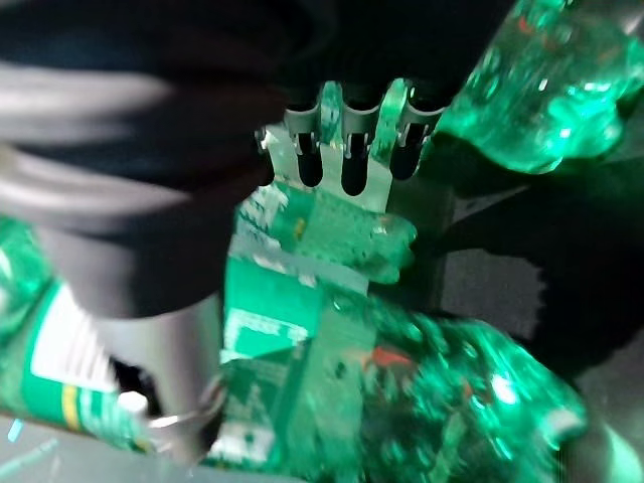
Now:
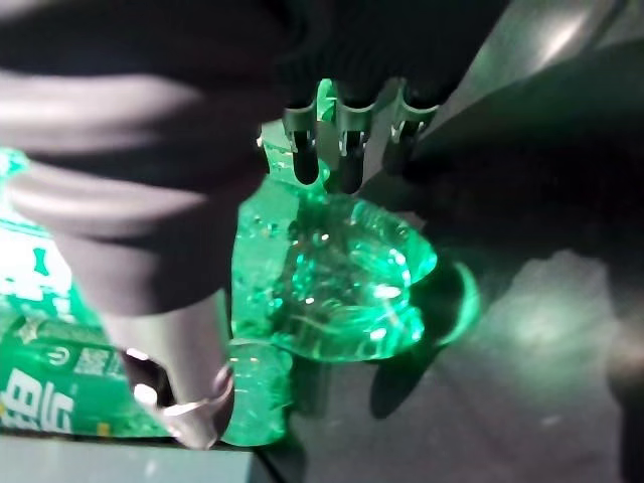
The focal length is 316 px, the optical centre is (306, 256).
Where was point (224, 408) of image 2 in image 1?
on the gripper
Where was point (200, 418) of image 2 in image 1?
on the gripper
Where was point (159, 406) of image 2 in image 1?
on the gripper
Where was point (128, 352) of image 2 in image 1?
on the gripper
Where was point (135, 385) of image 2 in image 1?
on the gripper
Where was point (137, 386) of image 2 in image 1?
on the gripper
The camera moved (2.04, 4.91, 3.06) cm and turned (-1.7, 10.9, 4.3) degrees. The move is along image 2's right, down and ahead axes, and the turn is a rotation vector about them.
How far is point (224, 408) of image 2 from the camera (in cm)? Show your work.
Same point in image 1: it moves with the camera, so can't triangulate
Depth ~ 8.7 cm
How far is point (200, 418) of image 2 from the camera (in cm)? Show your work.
Same point in image 1: it moves with the camera, so can't triangulate
Depth ~ 8.2 cm
